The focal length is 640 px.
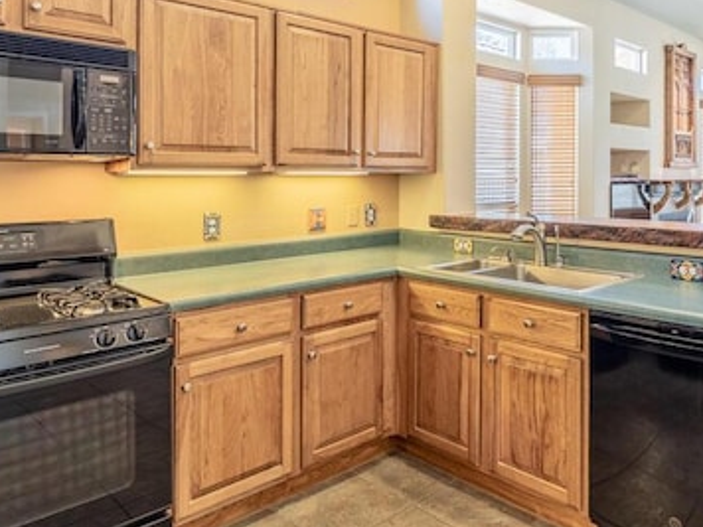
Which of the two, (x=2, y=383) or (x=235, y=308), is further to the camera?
(x=235, y=308)

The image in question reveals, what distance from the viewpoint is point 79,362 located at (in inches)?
86.4

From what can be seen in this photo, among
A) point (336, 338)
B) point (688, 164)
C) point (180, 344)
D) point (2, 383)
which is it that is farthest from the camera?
point (688, 164)

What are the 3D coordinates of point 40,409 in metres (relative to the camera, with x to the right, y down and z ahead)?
(-0.93, 0.45, 2.13)

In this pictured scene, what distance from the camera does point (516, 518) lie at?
8.51 feet

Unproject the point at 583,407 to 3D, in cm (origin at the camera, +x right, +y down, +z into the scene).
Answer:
(88, 55, 233)

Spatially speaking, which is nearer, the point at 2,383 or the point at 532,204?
the point at 2,383

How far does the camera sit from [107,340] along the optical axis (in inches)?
87.9

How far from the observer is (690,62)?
690 centimetres

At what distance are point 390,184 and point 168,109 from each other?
1.61 metres

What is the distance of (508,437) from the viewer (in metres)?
2.63

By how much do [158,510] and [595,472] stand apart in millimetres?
1590

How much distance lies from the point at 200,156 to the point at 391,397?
1.43m

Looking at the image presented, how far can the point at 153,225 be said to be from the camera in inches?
120

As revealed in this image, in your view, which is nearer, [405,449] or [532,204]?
[405,449]

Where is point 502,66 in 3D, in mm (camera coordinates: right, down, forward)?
(1278, -1661, 5229)

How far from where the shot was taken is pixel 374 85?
3.37 metres

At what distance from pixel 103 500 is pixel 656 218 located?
5394 mm

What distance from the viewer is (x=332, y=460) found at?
10.0 feet

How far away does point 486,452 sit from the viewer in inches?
108

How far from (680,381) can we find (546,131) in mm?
3864

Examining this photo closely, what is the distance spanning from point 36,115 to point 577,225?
2.28 meters

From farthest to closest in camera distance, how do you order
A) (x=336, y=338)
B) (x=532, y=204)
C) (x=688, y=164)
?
(x=688, y=164) > (x=532, y=204) > (x=336, y=338)
